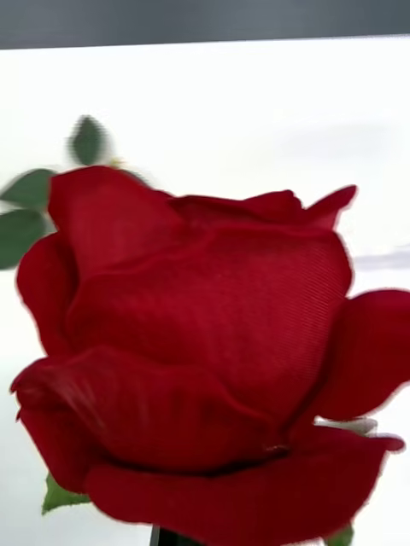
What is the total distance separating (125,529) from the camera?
267 millimetres

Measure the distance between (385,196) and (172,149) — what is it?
0.19 meters

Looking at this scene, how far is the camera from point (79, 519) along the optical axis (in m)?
0.27

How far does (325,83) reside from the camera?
0.983 feet

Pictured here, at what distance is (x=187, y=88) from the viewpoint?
0.29 m

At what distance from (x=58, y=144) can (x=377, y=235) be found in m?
0.28

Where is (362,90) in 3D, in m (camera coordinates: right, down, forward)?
(0.147, -0.167, 0.301)

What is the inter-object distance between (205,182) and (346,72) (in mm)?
166

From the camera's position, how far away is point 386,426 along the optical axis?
28.1 cm

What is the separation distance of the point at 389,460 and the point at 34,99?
1.402ft

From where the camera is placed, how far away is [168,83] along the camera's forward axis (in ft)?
0.95

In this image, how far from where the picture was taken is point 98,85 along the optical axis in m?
0.29

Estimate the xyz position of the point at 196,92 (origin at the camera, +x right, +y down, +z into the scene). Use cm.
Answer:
(-0.3, -15.9, 29.1)

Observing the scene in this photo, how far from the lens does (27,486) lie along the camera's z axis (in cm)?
26.4

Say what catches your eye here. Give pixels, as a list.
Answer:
- red flower [206, 342]
